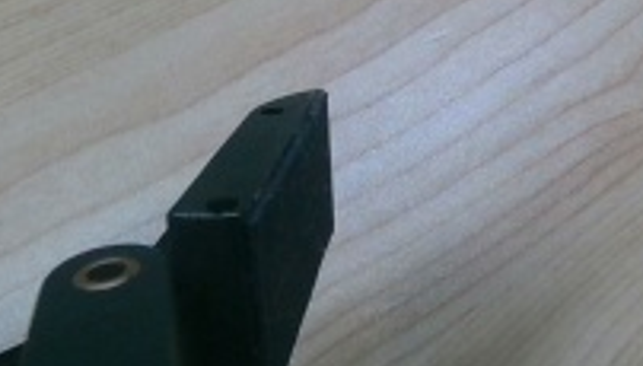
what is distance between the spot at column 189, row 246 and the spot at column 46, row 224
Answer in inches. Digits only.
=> 2.8
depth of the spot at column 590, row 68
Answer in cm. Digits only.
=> 14.7
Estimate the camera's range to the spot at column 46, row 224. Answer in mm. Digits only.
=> 137
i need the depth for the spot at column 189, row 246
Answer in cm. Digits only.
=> 7.5
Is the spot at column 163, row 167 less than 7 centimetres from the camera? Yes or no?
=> no
